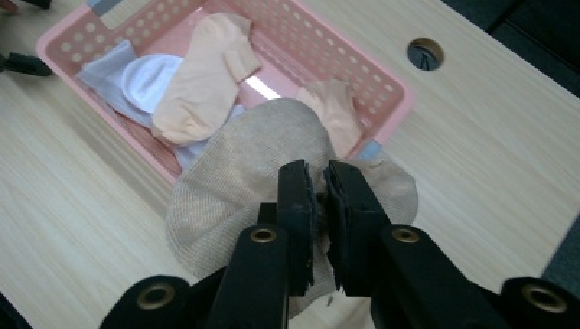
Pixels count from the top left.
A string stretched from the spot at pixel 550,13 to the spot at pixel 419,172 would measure 53.2 in.
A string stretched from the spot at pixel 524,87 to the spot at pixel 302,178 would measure 17.0 in.
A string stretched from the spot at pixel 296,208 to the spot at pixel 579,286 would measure 51.0 in.
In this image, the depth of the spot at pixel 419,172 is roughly 14.1 in.
